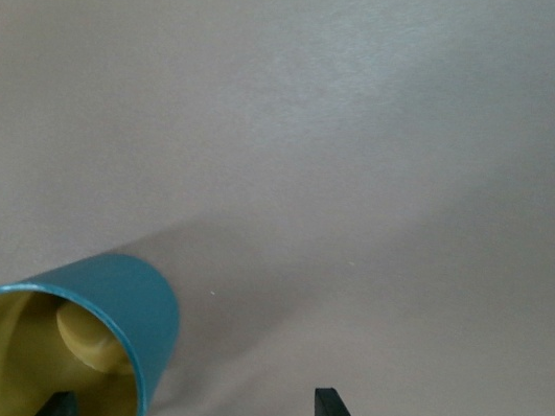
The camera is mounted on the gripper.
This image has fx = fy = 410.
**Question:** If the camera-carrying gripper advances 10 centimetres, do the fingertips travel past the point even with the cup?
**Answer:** Yes.

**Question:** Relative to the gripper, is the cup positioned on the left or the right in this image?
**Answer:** Left.

